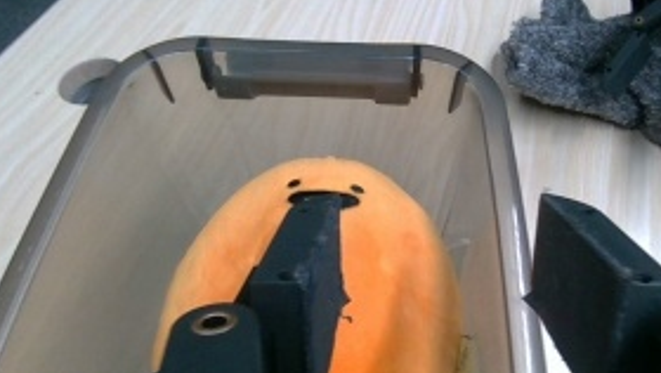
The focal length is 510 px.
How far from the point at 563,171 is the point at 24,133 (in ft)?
1.226

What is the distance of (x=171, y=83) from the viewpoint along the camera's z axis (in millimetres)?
237

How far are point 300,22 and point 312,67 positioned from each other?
8.76 inches

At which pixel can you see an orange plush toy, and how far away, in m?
(367, 308), 0.179 m

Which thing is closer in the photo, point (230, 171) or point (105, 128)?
point (105, 128)

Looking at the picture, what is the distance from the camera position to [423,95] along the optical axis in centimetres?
23.1

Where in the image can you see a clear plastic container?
[508,190]

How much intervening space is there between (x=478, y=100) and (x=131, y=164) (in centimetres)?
14.7

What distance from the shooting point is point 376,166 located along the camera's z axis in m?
0.272

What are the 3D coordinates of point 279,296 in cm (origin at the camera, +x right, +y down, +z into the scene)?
(-0.7, 1.6, 7.4)

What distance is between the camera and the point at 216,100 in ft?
0.816

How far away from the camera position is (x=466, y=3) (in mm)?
440

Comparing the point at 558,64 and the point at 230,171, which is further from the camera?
the point at 558,64

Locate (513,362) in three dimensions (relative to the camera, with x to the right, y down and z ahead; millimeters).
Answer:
(52, 50, 139)

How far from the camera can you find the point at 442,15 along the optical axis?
43.2cm

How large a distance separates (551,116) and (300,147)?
0.199m

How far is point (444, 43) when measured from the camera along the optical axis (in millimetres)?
412

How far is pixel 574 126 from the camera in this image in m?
0.353

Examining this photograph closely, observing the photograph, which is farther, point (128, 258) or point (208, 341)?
point (128, 258)
